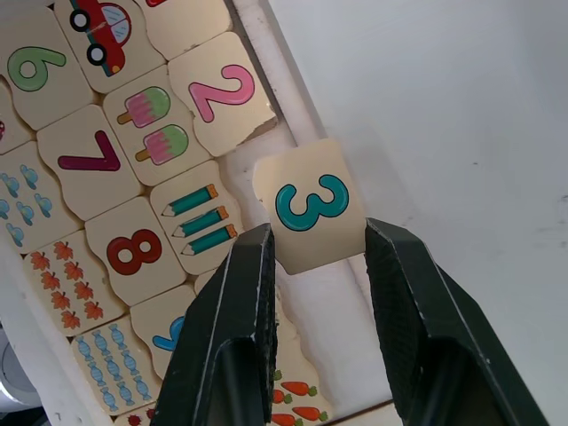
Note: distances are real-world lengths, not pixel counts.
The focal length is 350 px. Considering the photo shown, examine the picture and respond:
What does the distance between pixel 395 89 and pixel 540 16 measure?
0.166 feet

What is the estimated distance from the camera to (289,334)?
130 millimetres

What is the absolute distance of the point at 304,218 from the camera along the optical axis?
0.315 feet

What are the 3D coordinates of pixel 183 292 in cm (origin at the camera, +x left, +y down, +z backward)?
(3.8, 3.0, -12.8)

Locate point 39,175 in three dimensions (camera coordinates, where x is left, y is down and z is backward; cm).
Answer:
(8.9, -1.3, -12.4)

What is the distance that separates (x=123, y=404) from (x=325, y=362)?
0.083 m

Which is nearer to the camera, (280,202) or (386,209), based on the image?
(280,202)

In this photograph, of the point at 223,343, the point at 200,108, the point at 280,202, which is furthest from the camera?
the point at 200,108

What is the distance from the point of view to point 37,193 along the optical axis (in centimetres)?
12.6

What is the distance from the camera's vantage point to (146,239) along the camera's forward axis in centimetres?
12.6

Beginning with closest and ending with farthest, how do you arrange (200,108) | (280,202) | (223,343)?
(223,343)
(280,202)
(200,108)

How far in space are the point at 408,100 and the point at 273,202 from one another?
61 millimetres

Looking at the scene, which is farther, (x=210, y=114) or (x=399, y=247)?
(x=210, y=114)

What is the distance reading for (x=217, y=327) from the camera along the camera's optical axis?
0.206 feet

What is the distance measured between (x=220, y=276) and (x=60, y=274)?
91 mm

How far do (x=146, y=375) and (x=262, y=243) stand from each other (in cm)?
9.1

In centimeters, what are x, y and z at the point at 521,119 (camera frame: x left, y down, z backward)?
(-8.1, -3.1, -11.7)

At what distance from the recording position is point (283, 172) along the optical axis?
0.099m

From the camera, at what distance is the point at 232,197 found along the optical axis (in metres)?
0.123

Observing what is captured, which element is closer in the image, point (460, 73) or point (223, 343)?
point (223, 343)

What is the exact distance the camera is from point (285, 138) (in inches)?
4.74

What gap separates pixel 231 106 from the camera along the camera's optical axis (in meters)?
0.118

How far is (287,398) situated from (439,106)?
0.121 m
